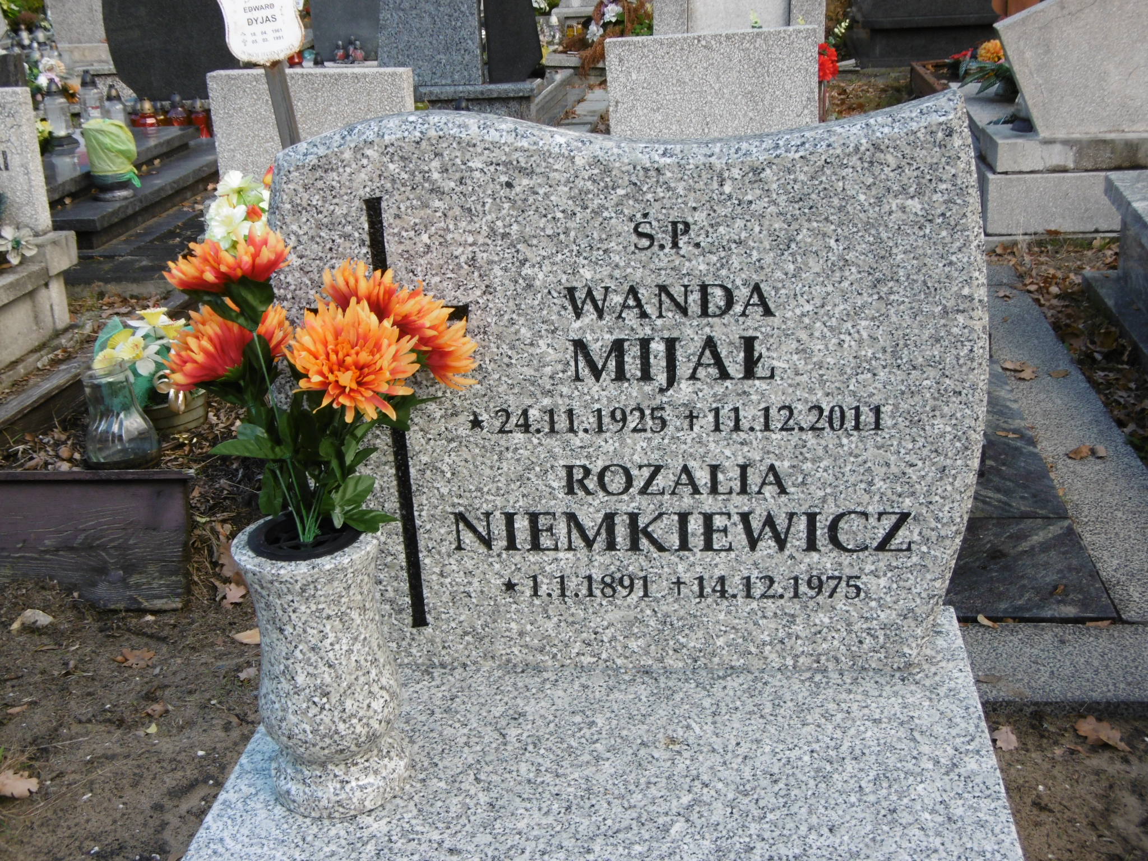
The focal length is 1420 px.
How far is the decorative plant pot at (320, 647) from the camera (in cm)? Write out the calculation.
Endpoints: (280, 516), (326, 817)
True span ≈ 31.9 cm
Span in pixels = sqrt((326 - 280)^2 + (817 - 516)^2) = 304 px
Distance = focal length * true span / span in pixels = 1420 * 31.9 / 304 = 149.0 cm
